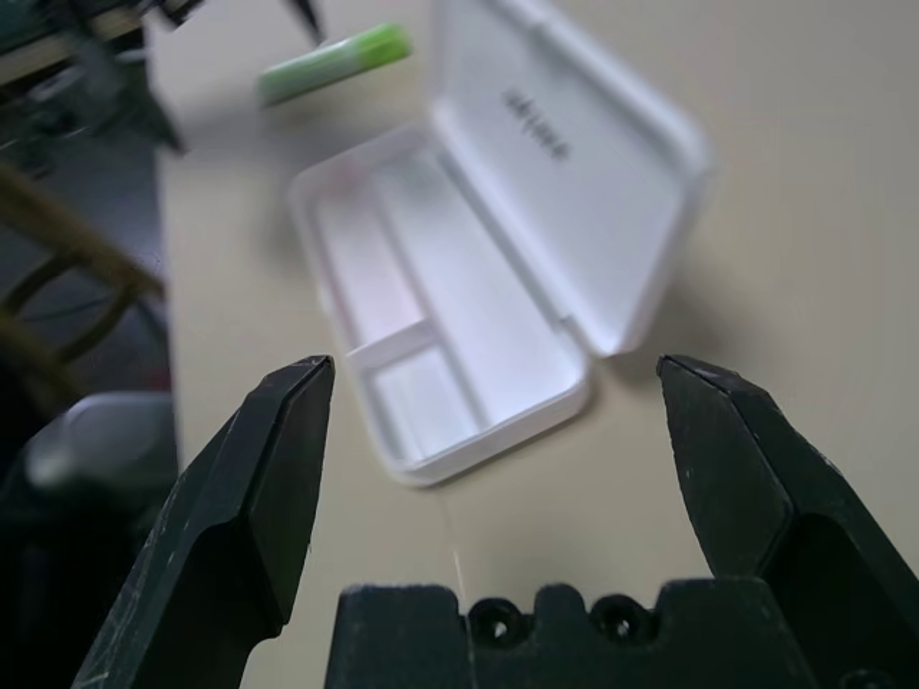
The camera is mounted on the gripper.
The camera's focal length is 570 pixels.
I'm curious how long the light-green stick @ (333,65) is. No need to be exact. about 11 centimeters
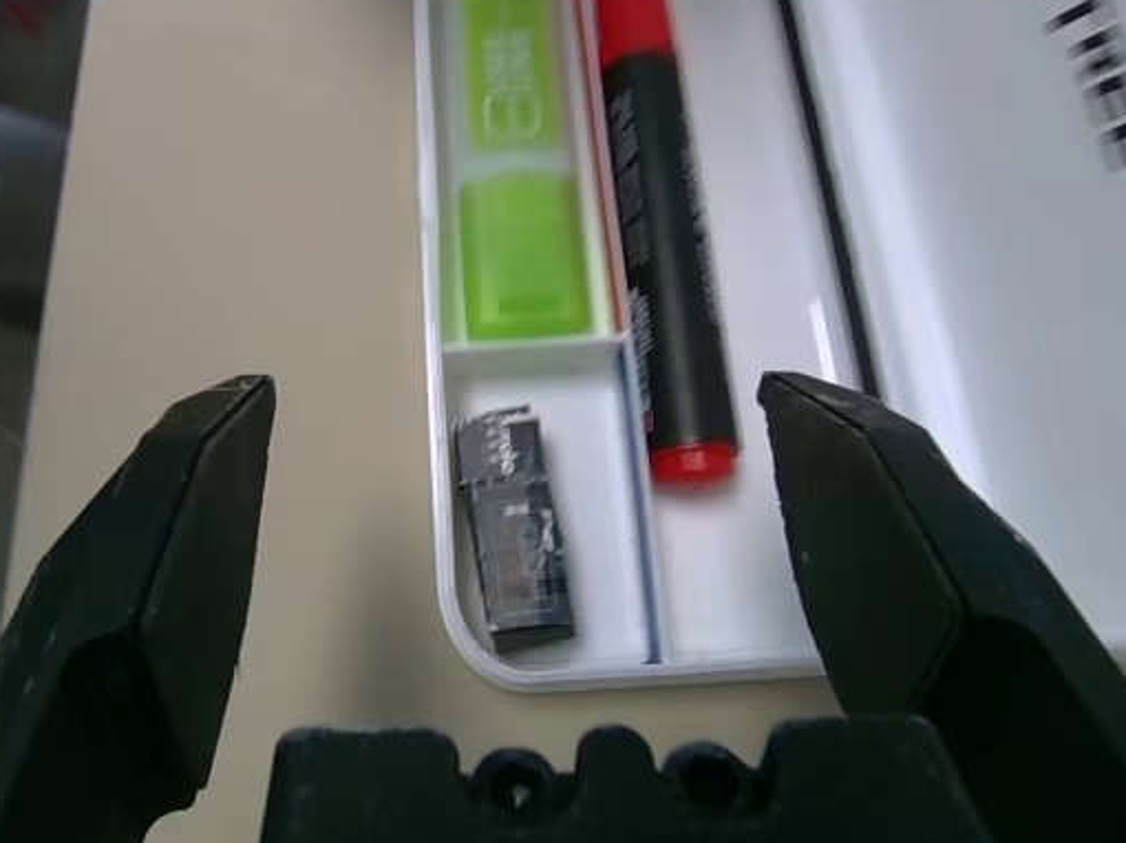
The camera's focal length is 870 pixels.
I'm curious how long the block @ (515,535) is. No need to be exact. about 4 centimeters
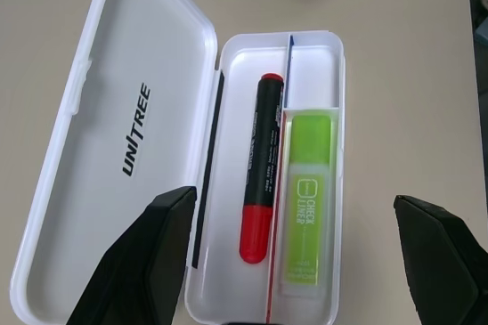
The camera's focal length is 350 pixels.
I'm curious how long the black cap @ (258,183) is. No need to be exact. about 12 centimeters
